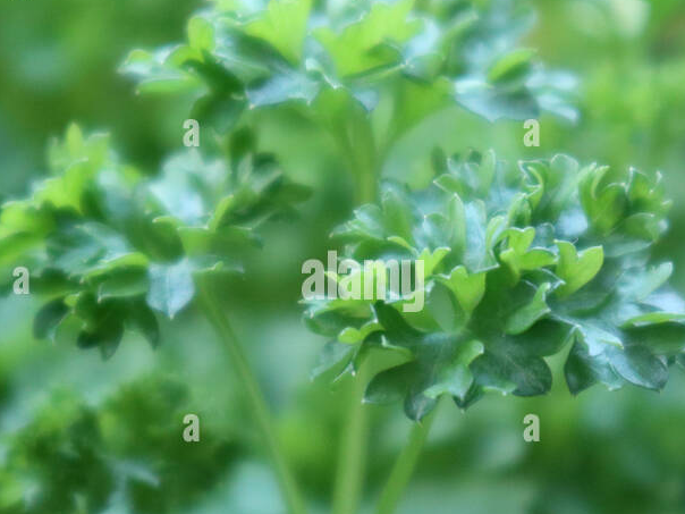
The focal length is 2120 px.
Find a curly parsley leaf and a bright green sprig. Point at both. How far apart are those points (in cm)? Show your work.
Curly parsley leaf: pixel (356, 53), depth ~ 20.9 cm
Bright green sprig: pixel (514, 286), depth ~ 20.0 cm
Difference across the image ~ 2.7 cm
Depth difference = 20.9 - 20.0 = 0.9 cm
Straight-line distance = sqrt(difference across the image**2 + depth difference**2) = sqrt(2.7**2 + 0.9**2) = 2.8 cm
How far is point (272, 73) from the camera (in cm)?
20.8
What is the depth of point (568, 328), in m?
0.198
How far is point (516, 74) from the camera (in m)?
0.217
